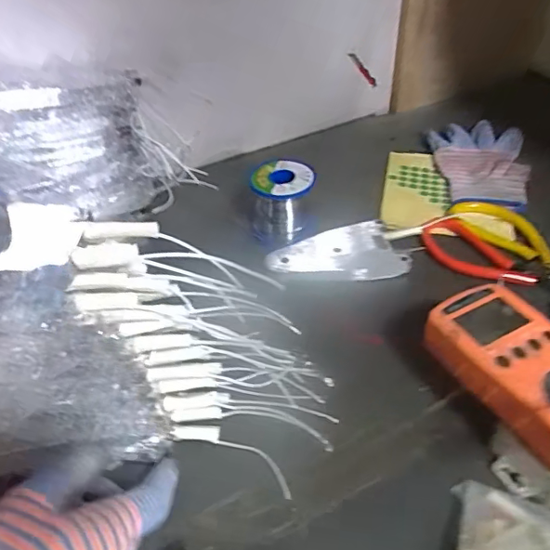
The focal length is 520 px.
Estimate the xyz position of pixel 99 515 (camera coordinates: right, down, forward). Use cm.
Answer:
(-9.0, 12.3, 26.6)

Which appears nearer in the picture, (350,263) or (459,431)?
(459,431)

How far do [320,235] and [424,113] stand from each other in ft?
1.096

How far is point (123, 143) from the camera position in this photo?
0.502 meters

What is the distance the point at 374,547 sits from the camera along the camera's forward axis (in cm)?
30.9

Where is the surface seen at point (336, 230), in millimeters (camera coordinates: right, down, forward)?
(61, -43, 513)

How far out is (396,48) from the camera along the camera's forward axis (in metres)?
0.664

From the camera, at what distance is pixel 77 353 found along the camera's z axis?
284mm

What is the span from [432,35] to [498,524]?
22.56 inches

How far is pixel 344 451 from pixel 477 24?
51.5 cm

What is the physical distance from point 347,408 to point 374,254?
6.62 inches

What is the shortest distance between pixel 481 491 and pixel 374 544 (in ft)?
0.248

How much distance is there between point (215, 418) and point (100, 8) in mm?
397

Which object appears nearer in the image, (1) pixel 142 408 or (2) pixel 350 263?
(1) pixel 142 408

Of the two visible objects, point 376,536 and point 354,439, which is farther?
point 354,439

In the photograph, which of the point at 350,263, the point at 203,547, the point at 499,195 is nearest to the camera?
the point at 203,547

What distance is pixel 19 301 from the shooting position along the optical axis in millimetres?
262

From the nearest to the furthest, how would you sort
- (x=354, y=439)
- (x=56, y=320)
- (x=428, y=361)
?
(x=56, y=320), (x=354, y=439), (x=428, y=361)

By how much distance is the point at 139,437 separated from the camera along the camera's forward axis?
339 millimetres

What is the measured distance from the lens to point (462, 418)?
37.2 centimetres

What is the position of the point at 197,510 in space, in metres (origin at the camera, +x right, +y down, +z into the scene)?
(-0.049, 0.149, 0.330)

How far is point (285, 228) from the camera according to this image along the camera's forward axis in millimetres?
511

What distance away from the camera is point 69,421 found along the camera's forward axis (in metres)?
0.326
